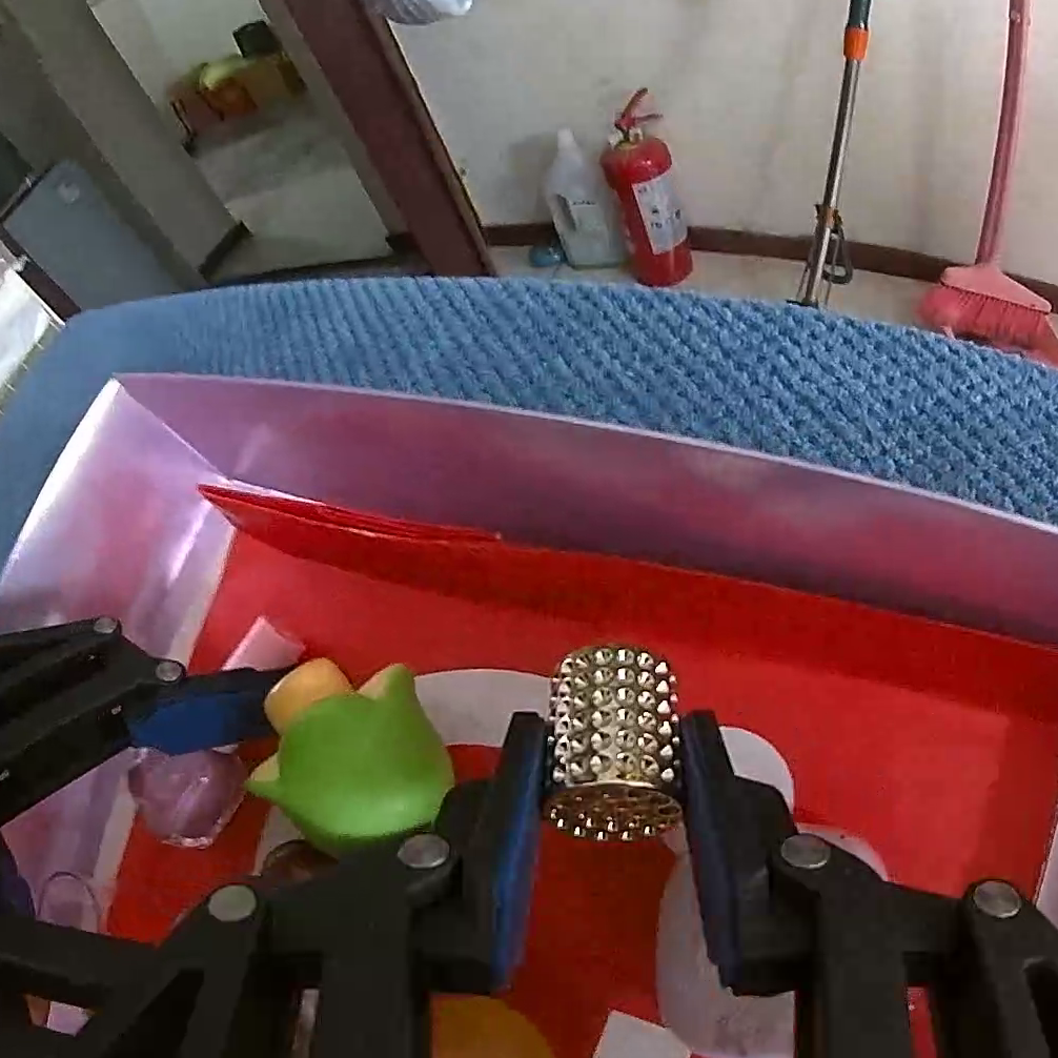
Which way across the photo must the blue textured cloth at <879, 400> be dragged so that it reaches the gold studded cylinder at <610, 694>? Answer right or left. left
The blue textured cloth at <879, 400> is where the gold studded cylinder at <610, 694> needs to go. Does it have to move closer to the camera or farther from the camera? farther
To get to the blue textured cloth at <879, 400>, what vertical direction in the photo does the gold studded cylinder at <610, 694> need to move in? up
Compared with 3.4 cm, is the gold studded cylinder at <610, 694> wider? no
